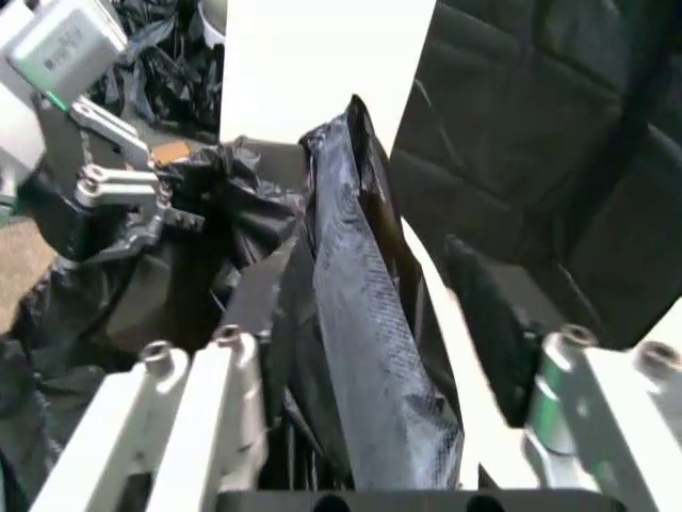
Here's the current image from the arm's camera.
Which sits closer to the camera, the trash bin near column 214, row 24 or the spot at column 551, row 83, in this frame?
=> spot at column 551, row 83
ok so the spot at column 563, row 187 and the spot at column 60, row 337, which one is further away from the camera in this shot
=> spot at column 563, row 187
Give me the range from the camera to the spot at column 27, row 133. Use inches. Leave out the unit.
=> 6.2
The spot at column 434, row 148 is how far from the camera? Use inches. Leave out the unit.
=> 16.0
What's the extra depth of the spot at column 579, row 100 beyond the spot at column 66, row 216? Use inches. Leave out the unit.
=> 6.2
